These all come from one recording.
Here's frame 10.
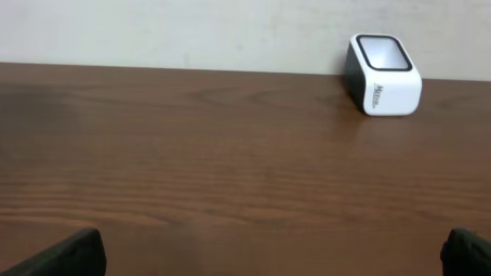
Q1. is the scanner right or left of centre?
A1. right

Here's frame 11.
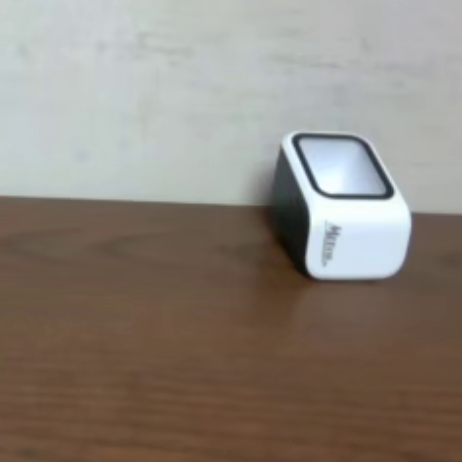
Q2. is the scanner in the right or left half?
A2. right

